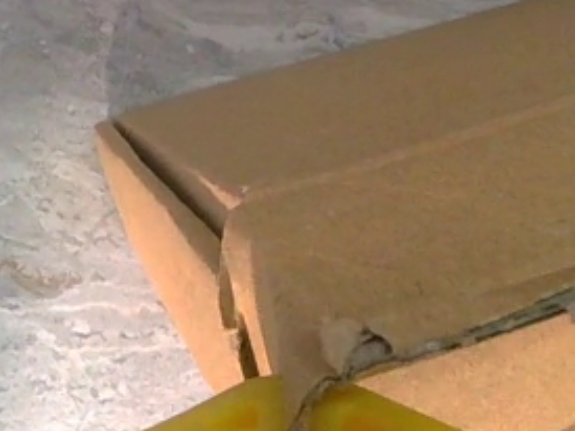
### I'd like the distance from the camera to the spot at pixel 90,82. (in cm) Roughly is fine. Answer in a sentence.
Seen from the camera, the spot at pixel 90,82 lies at a depth of 23 cm.

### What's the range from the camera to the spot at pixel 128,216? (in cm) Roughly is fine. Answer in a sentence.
Seen from the camera, the spot at pixel 128,216 lies at a depth of 22 cm.

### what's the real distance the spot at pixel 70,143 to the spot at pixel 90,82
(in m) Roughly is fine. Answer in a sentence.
The spot at pixel 90,82 lies at a distance from the spot at pixel 70,143 of about 0.02 m.

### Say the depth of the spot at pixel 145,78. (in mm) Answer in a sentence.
From the lens, the spot at pixel 145,78 is about 231 mm away.

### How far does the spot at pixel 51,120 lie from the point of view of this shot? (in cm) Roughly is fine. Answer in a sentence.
The spot at pixel 51,120 has a depth from the camera of 23 cm.

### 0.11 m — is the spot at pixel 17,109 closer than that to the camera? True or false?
false

